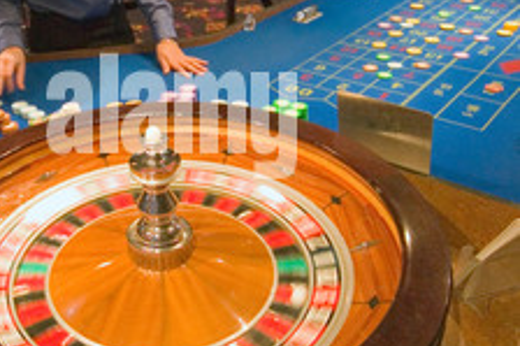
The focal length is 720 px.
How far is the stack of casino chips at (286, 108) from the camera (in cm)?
170.7
